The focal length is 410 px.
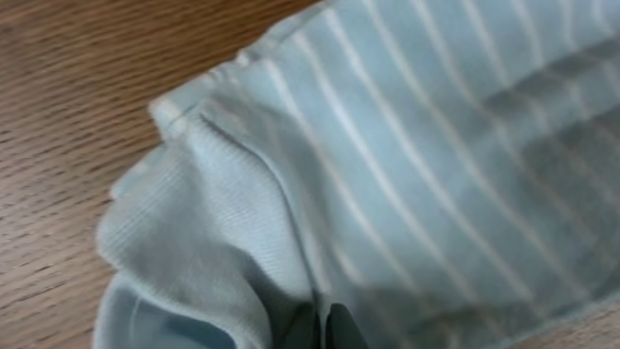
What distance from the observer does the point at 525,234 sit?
0.377ft

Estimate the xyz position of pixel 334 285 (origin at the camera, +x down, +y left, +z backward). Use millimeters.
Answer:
(29, -7, -108)

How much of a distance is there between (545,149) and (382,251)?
0.184 feet

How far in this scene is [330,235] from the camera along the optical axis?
0.111 meters

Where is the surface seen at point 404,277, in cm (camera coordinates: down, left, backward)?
(2.9, -2.7, -11.5)

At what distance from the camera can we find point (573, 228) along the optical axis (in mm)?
115

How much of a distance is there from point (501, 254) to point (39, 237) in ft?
0.429

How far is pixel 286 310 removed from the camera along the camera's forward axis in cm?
9.7

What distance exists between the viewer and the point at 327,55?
4.47 inches

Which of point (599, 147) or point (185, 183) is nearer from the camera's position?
point (185, 183)

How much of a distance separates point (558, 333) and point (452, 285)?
4.9 cm

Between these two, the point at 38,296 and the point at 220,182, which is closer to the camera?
the point at 220,182

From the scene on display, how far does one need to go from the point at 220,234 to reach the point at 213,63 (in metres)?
0.053

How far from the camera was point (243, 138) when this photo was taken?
0.096m

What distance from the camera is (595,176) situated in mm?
116

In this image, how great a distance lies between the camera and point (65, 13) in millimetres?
117

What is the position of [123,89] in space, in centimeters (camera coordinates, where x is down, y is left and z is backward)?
(-2.4, 5.3, -11.9)

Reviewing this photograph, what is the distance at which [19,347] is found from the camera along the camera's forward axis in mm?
117

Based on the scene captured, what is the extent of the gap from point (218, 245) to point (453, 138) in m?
0.070

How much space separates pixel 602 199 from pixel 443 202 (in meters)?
0.048

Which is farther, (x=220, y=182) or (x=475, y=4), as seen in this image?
(x=475, y=4)
